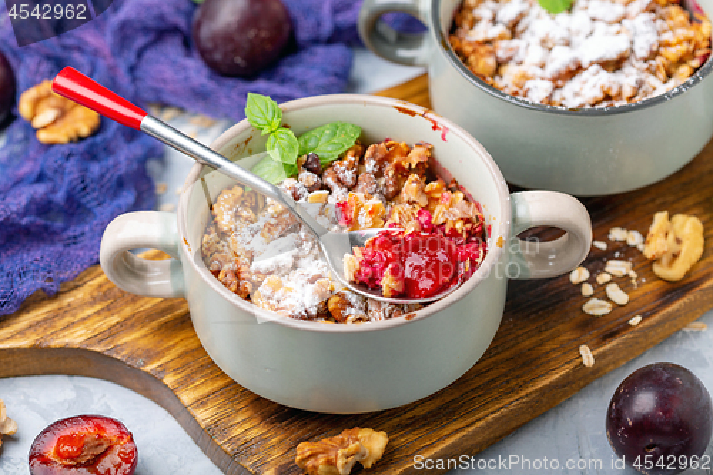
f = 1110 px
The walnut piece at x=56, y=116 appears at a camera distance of 47.1 cm.
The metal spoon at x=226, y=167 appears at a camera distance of 37.2 cm.
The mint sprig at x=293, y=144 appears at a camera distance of 39.0 cm.
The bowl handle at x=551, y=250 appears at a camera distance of 39.1 cm.
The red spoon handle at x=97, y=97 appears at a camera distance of 37.2 cm.
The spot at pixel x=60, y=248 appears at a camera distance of 43.4 cm.
